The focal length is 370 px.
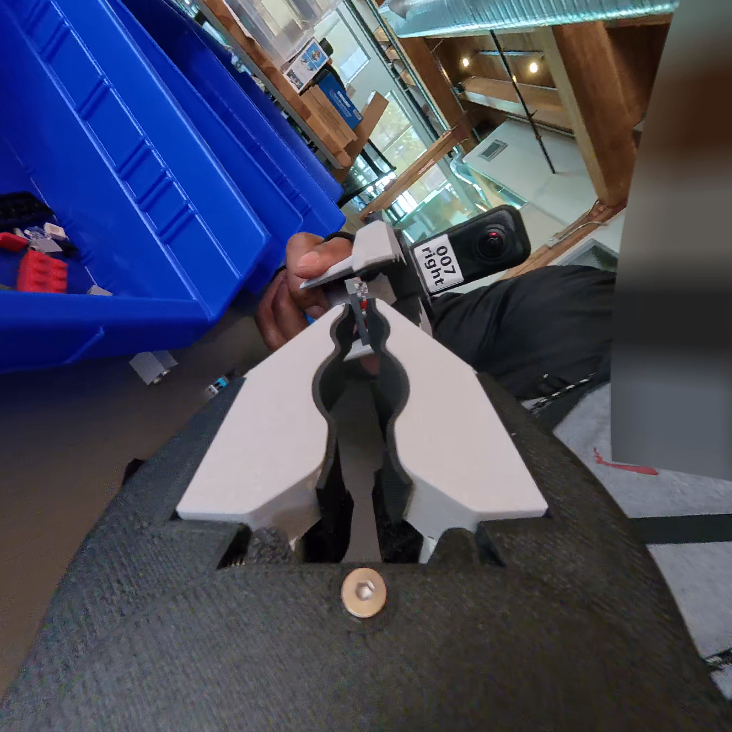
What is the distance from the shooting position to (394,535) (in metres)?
0.31

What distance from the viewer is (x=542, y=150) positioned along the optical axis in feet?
15.26

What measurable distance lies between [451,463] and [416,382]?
2.5 centimetres

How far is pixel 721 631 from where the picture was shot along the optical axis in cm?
21.5

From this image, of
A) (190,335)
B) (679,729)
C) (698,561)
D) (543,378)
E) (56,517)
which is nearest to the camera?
(679,729)

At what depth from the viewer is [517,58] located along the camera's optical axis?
14.272 feet

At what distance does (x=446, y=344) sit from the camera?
476 mm

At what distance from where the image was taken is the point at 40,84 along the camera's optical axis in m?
0.21

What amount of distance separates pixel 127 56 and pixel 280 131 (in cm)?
47.4

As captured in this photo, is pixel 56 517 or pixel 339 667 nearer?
pixel 339 667

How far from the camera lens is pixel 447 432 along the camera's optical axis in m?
0.08

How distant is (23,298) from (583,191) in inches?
213.01

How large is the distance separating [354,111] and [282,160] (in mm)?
1148

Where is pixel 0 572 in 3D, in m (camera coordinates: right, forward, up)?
(-0.115, 0.120, -0.065)

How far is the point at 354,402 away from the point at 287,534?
0.34 meters

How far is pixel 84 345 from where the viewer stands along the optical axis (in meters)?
0.14

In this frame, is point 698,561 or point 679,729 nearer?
point 679,729

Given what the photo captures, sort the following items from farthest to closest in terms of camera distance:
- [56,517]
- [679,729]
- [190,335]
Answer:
[190,335]
[56,517]
[679,729]

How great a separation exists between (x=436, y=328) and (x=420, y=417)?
0.41 m

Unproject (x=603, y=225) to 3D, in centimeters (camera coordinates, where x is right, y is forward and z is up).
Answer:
(258.6, 393.4, 153.6)

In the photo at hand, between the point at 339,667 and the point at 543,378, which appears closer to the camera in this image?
the point at 339,667

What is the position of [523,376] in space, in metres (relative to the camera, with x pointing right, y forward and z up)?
(0.159, 0.373, -0.009)

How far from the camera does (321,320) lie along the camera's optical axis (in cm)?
11.9
